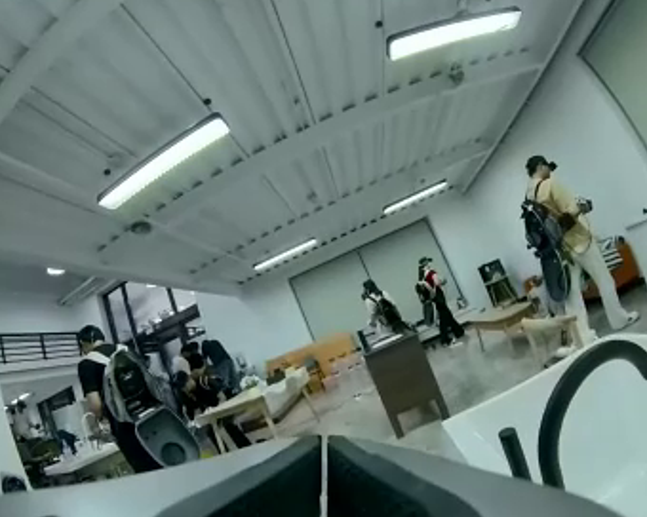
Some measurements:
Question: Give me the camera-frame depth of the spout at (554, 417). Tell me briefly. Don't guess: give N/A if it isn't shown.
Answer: 0.23 m from the camera.

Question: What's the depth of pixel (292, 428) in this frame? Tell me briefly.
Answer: Its depth is about 3.47 m.

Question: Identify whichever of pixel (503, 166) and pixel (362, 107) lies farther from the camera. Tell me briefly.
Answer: Farther: pixel (503, 166)

